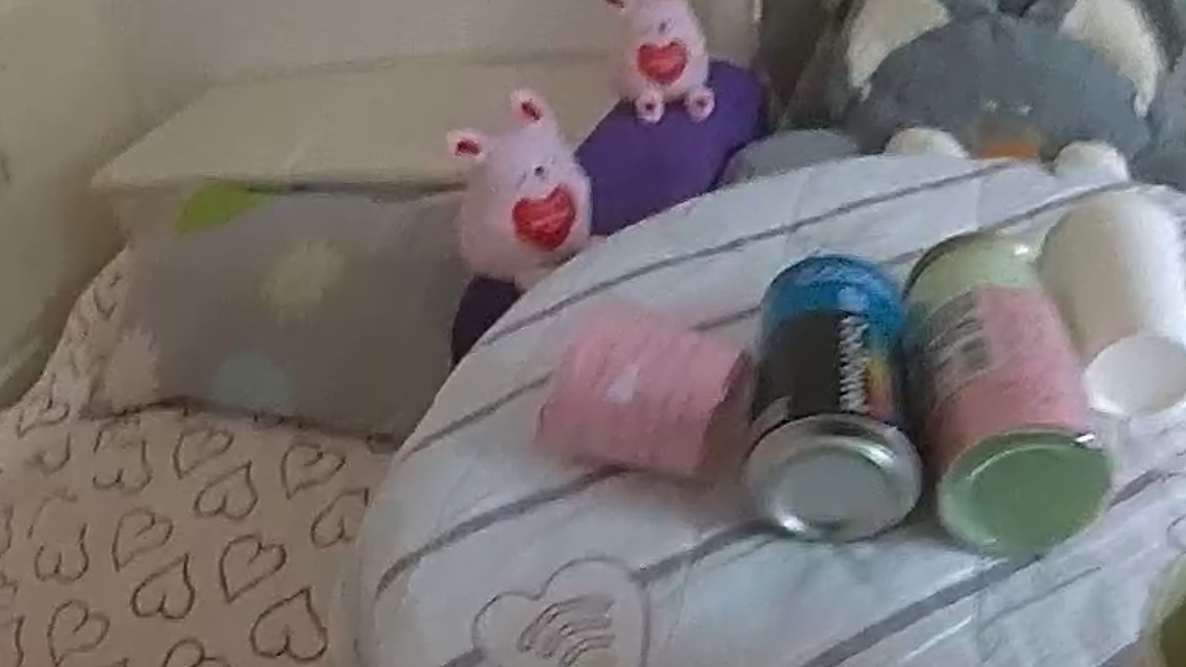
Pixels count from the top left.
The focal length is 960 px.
- Find the white paper cup. Give the pixel, then the depth in inches.
- (x=1130, y=310), 15.2 inches
- need width of the pink cup
- Around 2.8 inches across.
